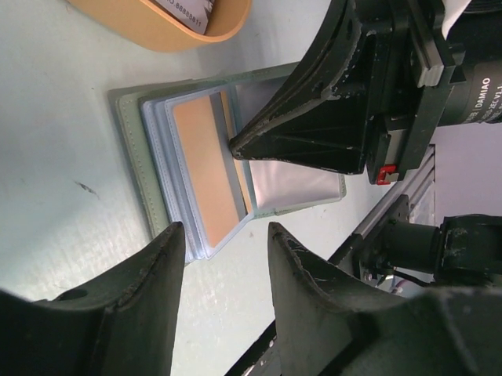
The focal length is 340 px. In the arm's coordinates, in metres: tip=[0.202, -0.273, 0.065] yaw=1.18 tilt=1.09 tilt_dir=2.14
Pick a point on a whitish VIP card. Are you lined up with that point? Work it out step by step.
Whitish VIP card: pixel (194, 19)
Spot straight below the gripper: (150, 216)
Offset right in the image ≈ 0.013 m
Offset up in the image ≈ 0.103 m
Image right, in the arm's axes = (cos(yaw), sin(yaw)) = (cos(1.18), sin(1.18)) = (0.381, 0.925)
Image up, in the arm's axes = (-sin(yaw), cos(yaw)) = (-0.925, 0.381)
Move = offset right × image right + offset up × image up = 0.013 × (0.381, 0.925) + 0.103 × (-0.925, 0.381) = (-0.090, 0.051) m
Target = tip + move = (0.202, -0.273) + (-0.090, 0.051) = (0.112, -0.222) m
Distance to move = √((-0.090)² + 0.051²) = 0.103 m
Lined up (within 0.02 m)? 0.103 ≥ 0.02, so no
